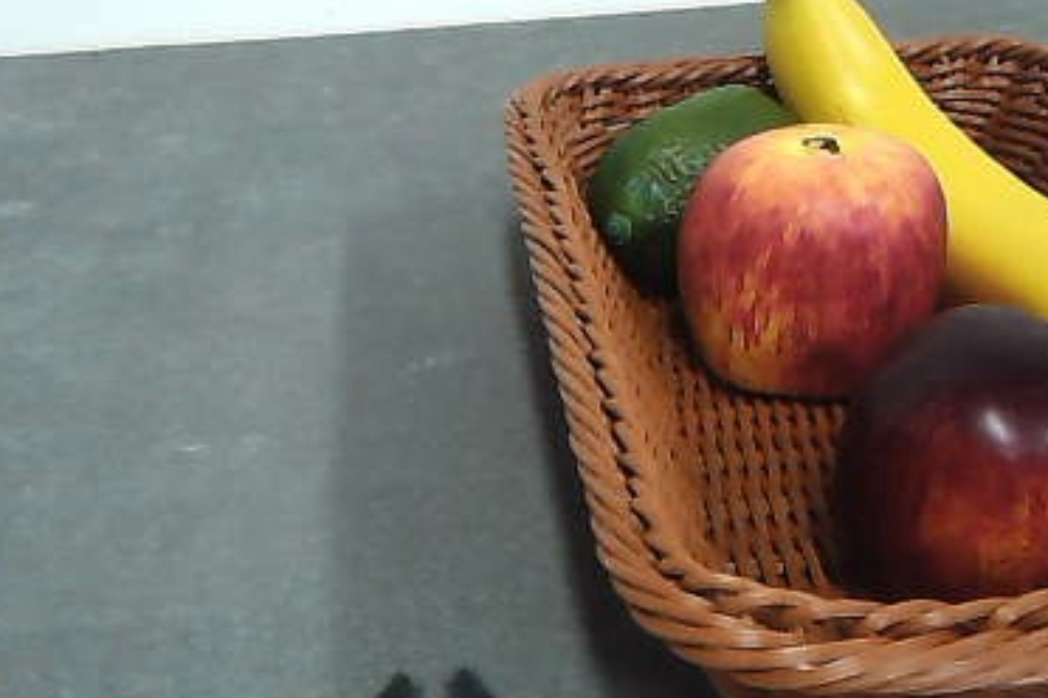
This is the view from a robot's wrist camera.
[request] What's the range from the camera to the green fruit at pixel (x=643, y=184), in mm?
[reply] 385 millimetres
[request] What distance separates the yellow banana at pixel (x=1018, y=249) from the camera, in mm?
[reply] 347 millimetres
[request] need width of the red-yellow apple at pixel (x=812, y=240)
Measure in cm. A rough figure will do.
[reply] 7 centimetres
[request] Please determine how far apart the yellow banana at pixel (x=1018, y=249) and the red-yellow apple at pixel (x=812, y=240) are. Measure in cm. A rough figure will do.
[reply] 7 centimetres
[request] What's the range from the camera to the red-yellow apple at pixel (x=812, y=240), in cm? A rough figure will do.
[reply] 32 centimetres
